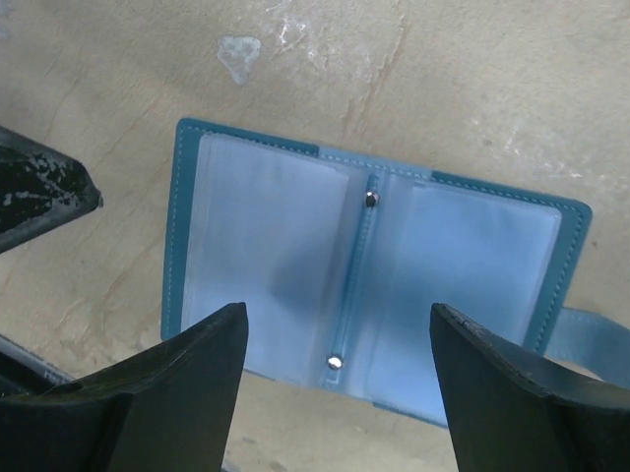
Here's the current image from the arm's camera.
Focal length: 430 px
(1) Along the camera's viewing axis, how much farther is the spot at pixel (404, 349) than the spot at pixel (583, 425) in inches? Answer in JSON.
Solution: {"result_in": 4.6}
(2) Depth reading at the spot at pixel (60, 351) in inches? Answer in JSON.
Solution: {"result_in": 8.7}
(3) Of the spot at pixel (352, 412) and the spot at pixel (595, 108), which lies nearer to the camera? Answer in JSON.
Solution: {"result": "spot at pixel (595, 108)"}
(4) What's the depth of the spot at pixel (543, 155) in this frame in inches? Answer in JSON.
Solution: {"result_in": 5.7}
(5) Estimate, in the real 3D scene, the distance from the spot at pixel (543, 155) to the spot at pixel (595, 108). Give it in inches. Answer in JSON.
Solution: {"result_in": 0.9}
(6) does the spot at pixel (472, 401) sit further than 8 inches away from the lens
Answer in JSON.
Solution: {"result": false}
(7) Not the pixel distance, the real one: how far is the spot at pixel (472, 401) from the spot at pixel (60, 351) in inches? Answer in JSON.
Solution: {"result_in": 8.2}
